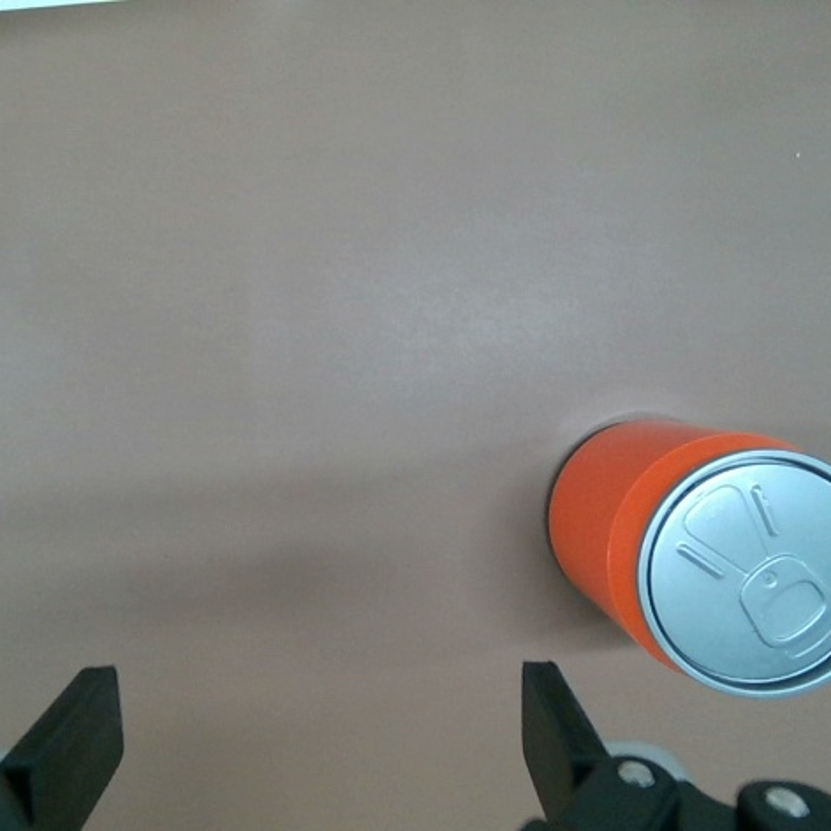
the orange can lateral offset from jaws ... 25.6 centimeters to the right
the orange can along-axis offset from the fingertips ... 27.2 centimeters
